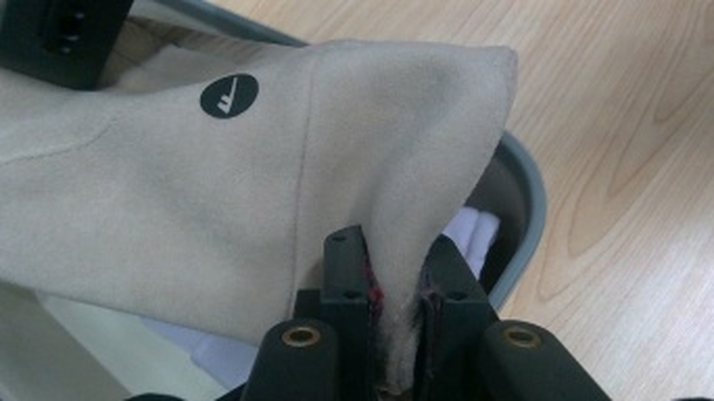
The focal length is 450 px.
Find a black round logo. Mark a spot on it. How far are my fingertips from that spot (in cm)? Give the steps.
Where the fingertips would meet: pixel (381, 281), depth ≈ 11.4 cm
Black round logo: pixel (230, 95), depth ≈ 12.2 cm
Forward = object depth - fingertip depth = 12.2 - 11.4 = 0.8 cm
Right of the fingertips ≈ -4.0 cm
Down from the fingertips ≈ -5.0 cm
Total distance = √(forward² + right² + down²) = √(0.8² + (-4.0)² + (-5.0)²) = 6.5 cm
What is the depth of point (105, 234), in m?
0.121
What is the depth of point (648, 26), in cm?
26.0
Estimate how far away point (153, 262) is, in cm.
12.2
